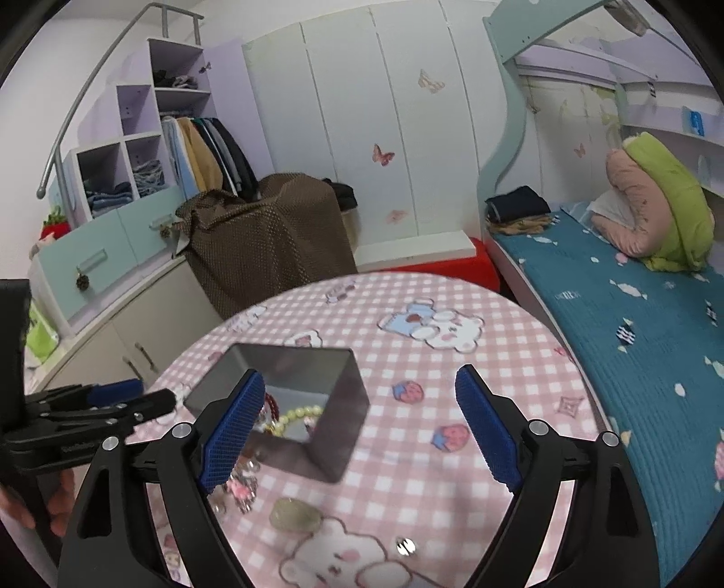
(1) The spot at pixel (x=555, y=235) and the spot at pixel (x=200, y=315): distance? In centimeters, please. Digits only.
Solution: 165.5
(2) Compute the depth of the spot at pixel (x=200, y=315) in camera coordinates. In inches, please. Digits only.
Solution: 40.0
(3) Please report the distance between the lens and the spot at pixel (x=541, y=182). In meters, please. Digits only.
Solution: 1.267
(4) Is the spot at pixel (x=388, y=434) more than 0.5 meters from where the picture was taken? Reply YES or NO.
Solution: NO.
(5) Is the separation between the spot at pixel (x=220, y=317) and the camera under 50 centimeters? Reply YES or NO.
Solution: NO.
